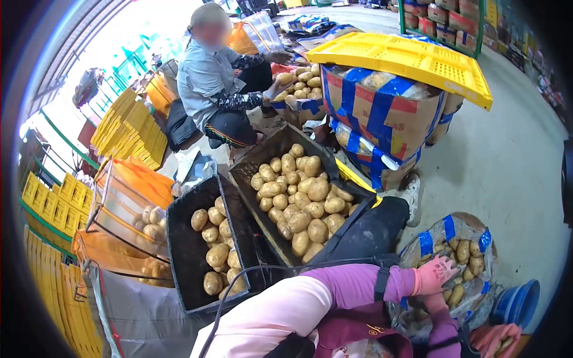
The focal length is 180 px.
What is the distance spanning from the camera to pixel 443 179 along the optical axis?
0.75 m

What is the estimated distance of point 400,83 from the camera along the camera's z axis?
0.38 meters

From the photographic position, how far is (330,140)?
0.98 m

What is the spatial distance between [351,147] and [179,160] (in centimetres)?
99.8

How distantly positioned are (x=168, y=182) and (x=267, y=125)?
2.619 feet

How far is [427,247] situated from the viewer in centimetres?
43.8

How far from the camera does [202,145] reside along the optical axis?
143.6 cm

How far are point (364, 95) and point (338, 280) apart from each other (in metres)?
0.46

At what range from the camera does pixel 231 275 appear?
0.58m

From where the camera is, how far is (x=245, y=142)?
2.628ft

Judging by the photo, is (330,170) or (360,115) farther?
(330,170)

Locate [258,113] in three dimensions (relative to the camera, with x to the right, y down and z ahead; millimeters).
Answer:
(-299, -538, 1371)

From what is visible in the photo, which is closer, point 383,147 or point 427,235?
point 427,235

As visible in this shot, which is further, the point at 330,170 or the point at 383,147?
the point at 330,170

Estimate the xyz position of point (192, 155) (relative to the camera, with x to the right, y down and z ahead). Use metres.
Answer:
(-0.632, -0.163, 0.986)

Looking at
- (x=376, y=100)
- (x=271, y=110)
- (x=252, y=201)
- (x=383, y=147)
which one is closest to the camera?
(x=376, y=100)

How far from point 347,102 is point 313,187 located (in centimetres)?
38.6

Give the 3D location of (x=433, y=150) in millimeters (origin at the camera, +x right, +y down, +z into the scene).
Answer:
(785, -181, 825)

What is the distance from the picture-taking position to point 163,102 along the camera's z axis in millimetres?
1555

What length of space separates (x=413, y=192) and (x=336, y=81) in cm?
55.7

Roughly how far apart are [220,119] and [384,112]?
66.1 centimetres

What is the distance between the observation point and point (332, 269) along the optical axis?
0.35 metres

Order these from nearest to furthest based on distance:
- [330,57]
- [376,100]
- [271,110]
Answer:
[376,100] → [330,57] → [271,110]
